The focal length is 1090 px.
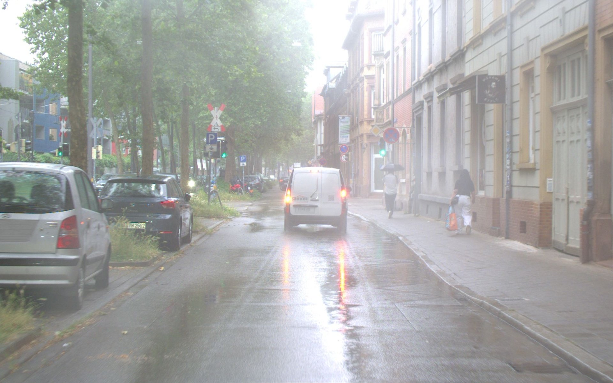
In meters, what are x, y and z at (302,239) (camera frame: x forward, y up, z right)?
(29.60, -1.40, -0.06)

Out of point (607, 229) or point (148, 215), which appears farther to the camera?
point (148, 215)

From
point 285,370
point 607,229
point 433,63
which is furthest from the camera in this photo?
point 433,63

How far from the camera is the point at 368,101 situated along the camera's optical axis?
74.0 meters

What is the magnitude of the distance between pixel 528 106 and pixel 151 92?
9.71 m

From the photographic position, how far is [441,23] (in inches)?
1453

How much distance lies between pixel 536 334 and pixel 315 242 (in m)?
19.2

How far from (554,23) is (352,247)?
1103 cm

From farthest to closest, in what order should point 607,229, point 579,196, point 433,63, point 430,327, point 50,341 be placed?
point 433,63
point 579,196
point 607,229
point 430,327
point 50,341

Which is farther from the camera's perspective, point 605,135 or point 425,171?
point 425,171

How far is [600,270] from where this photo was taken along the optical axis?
52.0 feet

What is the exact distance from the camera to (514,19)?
77.5ft

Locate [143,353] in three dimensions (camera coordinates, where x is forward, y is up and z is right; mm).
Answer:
(9245, -1394, -1363)

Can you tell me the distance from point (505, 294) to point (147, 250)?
618 cm

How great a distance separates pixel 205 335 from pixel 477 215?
16736 millimetres

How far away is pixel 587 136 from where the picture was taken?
60.9 feet

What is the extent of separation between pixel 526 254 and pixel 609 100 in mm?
4137

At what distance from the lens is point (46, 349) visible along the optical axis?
30.3 feet

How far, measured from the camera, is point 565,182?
794 inches

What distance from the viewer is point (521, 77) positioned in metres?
22.9

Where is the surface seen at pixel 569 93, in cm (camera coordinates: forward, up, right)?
(2013, 173, 487)

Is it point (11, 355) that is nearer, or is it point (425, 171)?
point (11, 355)

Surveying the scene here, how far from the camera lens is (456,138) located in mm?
32585
